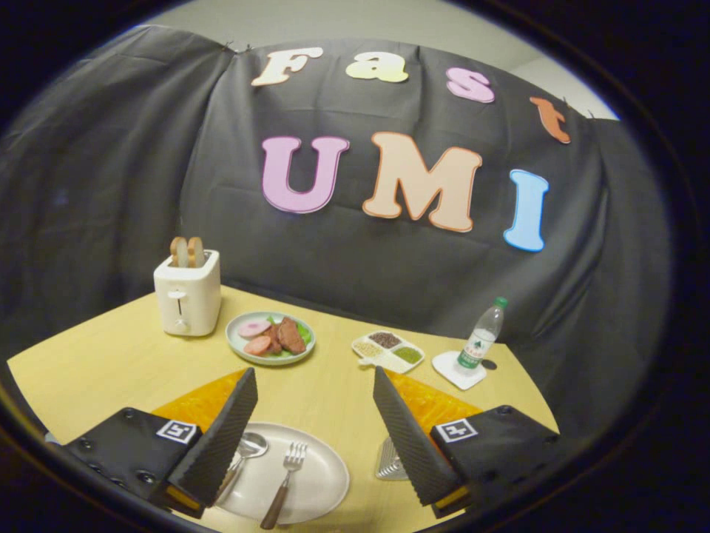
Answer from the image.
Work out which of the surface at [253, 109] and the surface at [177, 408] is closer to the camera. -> The surface at [177, 408]
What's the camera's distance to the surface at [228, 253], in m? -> 0.806 meters
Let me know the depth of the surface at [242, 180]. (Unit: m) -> 0.736 meters
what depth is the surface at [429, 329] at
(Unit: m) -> 0.785 meters
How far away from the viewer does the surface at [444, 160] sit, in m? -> 0.657 meters
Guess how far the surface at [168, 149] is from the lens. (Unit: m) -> 0.624 meters
